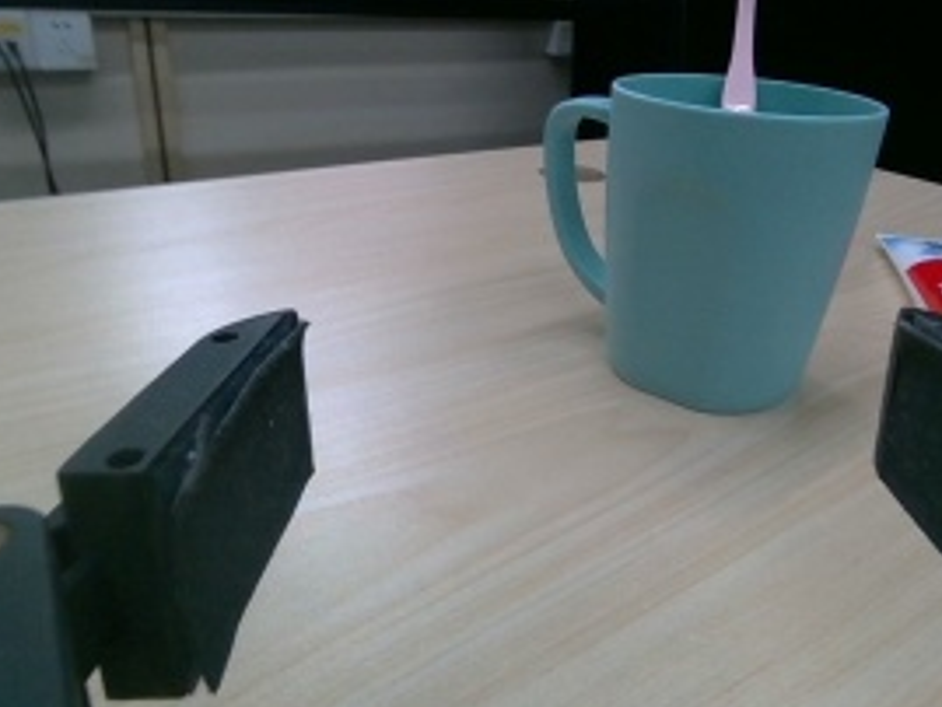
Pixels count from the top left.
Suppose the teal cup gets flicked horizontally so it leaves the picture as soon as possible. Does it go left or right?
Right

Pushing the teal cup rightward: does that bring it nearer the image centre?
No

